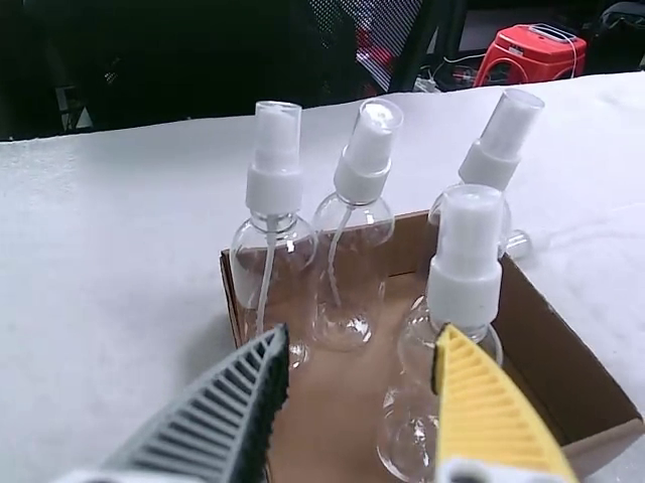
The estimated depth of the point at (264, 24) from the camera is 52.4 centimeters.
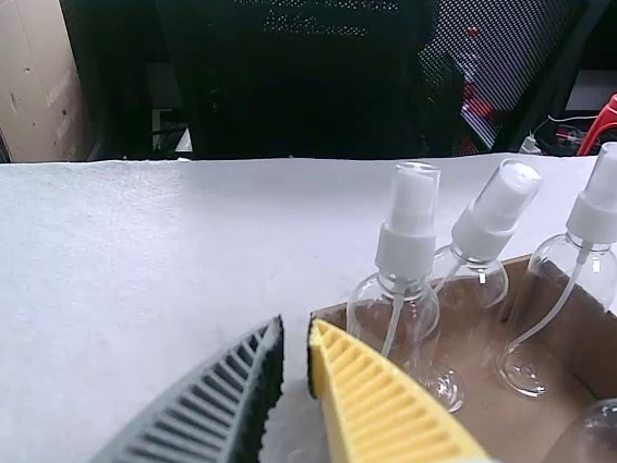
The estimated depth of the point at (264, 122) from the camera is 61.8 centimeters.
